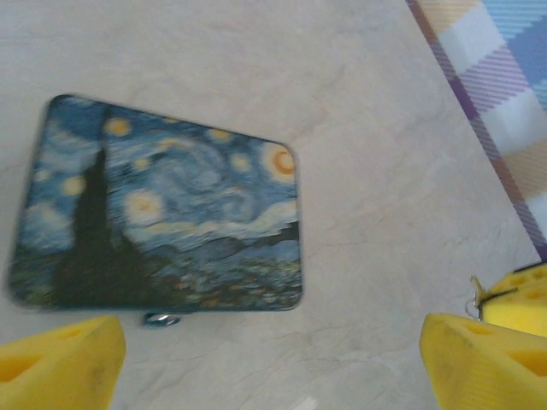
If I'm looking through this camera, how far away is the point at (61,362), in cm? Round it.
Approximately 7 centimeters.
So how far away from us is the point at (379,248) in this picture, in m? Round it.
Approximately 0.39 meters.
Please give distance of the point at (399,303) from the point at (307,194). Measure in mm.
Approximately 161 millimeters.
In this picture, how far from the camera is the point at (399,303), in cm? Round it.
Approximately 37 centimeters.
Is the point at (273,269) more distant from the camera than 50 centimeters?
No.
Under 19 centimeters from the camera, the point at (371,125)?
No.
